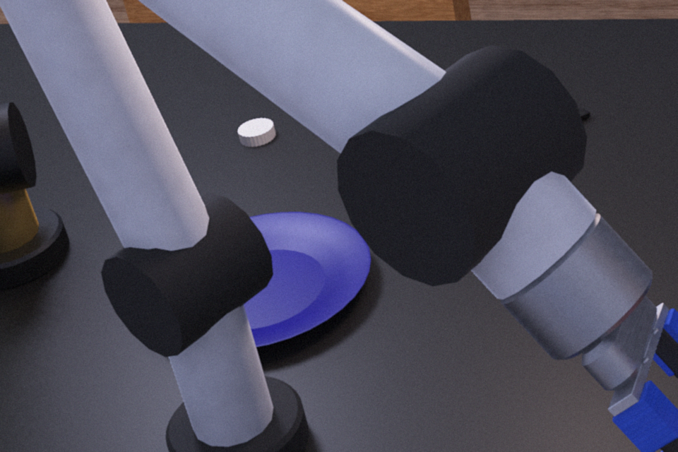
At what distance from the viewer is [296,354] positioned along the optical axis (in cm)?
127.0

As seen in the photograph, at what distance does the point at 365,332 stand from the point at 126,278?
325 millimetres

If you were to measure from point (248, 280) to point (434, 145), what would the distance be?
1.384 feet

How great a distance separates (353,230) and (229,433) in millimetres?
355

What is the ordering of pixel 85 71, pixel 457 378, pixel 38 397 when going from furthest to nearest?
pixel 38 397
pixel 457 378
pixel 85 71

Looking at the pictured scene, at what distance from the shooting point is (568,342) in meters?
0.698

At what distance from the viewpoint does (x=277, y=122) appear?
5.554ft

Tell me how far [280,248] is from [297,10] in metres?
0.703

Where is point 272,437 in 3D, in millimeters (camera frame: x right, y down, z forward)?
(-58, 185, 1120)

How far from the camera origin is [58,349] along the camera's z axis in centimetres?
135.5

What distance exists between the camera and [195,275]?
101.6cm

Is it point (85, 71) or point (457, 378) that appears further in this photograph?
point (457, 378)

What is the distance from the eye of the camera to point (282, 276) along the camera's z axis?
138.1 cm

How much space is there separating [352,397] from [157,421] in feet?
0.622

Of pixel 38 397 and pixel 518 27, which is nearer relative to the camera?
pixel 38 397

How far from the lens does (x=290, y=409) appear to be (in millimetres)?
1146

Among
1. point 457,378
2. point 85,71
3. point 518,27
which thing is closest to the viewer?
point 85,71

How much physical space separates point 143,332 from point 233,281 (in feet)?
0.293

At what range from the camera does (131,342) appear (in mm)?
1339

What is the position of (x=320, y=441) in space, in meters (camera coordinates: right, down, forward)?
(-0.017, 0.194, 1.156)

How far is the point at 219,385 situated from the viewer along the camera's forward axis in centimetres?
108.5

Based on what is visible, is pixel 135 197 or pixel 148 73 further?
pixel 148 73

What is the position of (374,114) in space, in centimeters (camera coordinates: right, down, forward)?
(2.0, -6.2, 70.7)
